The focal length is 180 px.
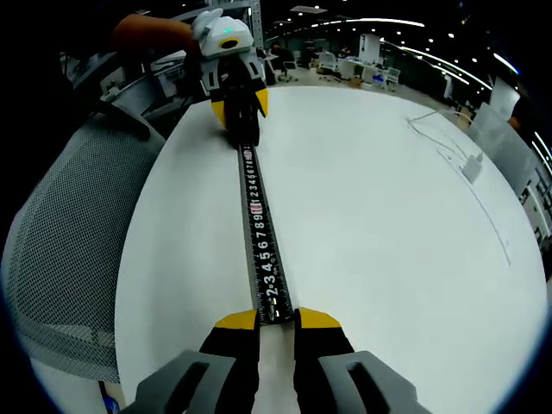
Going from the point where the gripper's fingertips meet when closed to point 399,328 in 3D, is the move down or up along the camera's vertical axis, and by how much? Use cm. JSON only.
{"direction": "down", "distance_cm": 2.8}

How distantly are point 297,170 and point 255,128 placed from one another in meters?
0.092

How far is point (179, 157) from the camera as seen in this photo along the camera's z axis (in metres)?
0.258

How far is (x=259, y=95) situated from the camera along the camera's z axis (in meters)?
0.236

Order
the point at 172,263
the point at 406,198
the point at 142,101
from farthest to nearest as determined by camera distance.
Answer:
the point at 142,101 > the point at 406,198 > the point at 172,263

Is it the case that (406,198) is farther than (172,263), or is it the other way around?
(406,198)

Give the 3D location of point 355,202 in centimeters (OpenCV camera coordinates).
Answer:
(8.5, -1.9, 18.6)

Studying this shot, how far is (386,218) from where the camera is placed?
17.2cm

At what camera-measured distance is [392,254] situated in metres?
0.148

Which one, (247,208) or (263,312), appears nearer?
(263,312)

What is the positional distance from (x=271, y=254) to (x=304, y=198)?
75 millimetres

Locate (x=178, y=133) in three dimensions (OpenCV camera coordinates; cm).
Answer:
(-21.4, -18.7, 32.1)

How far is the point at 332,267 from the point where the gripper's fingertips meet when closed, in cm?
5.1

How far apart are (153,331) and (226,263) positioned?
0.097 metres

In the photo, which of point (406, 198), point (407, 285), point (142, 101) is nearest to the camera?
point (407, 285)

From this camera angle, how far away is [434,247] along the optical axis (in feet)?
0.483

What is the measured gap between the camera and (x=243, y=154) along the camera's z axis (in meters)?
0.228

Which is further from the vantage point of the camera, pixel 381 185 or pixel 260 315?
pixel 381 185

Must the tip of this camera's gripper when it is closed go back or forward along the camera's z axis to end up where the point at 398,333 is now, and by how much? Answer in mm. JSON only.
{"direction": "back", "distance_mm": 21}

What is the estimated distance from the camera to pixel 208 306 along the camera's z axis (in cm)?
12.8

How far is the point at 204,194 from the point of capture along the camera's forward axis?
20.1cm

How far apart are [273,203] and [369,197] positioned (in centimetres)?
10.9

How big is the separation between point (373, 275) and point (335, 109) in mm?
380

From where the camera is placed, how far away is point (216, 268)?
0.485ft

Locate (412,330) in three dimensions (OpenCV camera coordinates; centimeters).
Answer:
(11.6, 9.5, 10.3)

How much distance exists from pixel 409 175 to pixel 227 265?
0.883 feet

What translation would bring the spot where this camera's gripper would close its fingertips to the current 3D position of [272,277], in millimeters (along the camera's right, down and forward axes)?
(-8, -19, 6)
